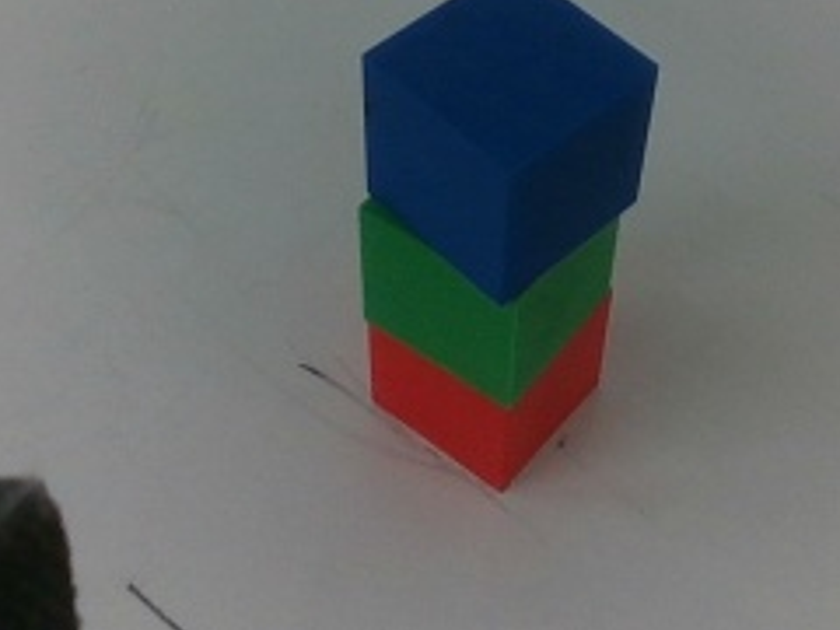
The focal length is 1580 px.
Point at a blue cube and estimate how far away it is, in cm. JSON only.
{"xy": [512, 92], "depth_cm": 34.8}
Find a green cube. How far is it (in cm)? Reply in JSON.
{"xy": [495, 341], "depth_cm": 39.3}
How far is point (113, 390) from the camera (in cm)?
47.4
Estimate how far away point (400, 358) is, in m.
0.44
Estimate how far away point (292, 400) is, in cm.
47.3
